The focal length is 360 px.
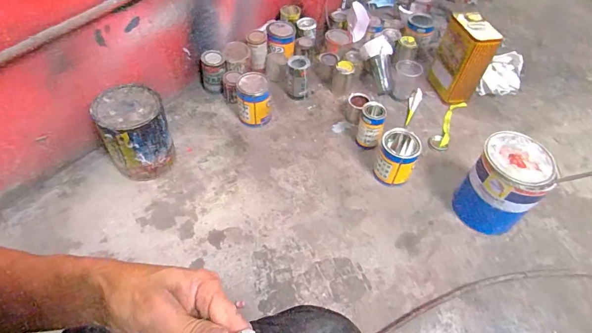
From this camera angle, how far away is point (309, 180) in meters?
1.007

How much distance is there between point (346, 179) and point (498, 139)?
1.278ft

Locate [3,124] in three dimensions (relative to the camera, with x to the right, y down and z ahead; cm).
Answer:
(-63.2, -9.0, 77.1)

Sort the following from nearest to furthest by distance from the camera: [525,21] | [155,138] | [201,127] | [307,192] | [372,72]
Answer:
[155,138], [307,192], [201,127], [372,72], [525,21]

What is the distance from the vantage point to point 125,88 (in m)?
0.903

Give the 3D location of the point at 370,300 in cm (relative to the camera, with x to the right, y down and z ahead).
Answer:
(16.8, 30.5, 81.3)

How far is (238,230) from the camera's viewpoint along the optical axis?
0.901 metres

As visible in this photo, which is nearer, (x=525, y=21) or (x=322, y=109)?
(x=322, y=109)

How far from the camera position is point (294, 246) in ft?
2.904

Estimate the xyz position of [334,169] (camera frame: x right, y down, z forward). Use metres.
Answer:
(0.112, 0.008, 1.031)

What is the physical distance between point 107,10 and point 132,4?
0.065 m

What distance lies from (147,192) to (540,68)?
1.528 meters

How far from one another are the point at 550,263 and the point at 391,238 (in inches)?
15.39

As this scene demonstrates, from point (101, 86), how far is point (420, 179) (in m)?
0.890

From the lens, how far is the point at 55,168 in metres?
0.927

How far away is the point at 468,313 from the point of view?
796 millimetres

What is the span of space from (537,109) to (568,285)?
61.8 cm

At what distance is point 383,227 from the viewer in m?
0.931

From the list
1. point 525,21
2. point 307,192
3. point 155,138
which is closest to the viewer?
point 155,138

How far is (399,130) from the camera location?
0.967 metres

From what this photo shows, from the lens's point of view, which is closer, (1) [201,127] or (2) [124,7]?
(2) [124,7]

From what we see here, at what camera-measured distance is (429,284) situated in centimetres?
84.1
